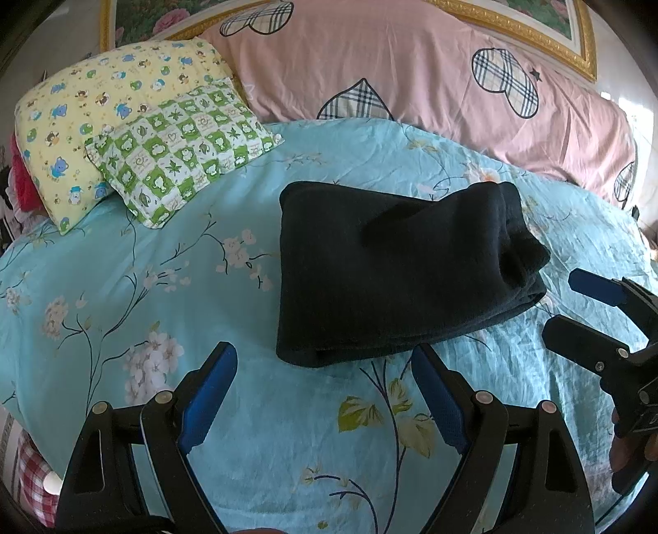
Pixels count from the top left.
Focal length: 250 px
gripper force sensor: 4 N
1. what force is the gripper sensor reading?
4 N
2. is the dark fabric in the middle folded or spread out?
it's folded up into a rough rectangle.
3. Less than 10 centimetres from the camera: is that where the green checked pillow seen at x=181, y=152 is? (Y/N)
N
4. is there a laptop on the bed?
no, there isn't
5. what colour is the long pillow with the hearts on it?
pink
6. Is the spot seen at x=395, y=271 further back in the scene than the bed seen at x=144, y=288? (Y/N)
N
